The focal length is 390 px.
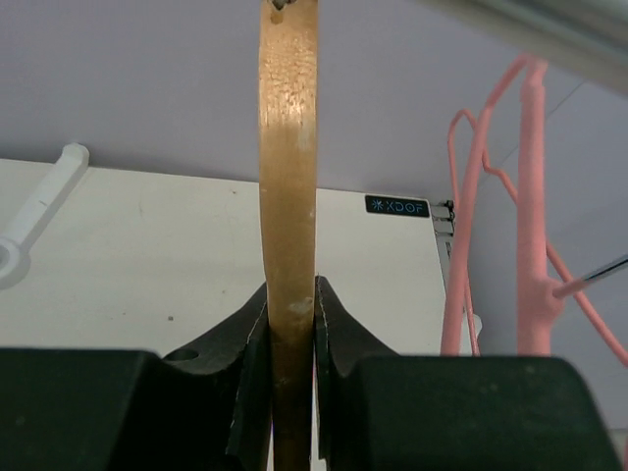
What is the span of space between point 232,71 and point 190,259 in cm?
24.7

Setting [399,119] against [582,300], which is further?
[399,119]

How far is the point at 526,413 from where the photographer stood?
0.031 meters

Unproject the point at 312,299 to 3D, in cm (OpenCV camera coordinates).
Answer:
(0.0, 1.5, 9.7)

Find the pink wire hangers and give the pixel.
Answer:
[530,196]

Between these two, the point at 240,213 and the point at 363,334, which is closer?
the point at 363,334

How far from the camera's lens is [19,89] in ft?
1.476

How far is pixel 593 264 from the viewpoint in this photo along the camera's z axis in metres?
0.423

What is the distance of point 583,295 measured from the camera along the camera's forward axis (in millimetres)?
427

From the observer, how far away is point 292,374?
0.100 metres

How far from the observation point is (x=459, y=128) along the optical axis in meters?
0.510

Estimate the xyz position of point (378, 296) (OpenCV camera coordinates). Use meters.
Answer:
(0.092, 0.080, 0.555)

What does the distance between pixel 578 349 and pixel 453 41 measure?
0.369 metres

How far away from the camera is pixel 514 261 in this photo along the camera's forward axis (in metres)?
0.537

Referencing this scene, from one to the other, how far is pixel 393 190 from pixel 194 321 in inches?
14.62

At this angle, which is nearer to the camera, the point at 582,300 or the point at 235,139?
the point at 582,300

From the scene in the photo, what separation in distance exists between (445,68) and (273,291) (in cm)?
42.7

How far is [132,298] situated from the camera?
485mm

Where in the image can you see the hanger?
(288, 177)
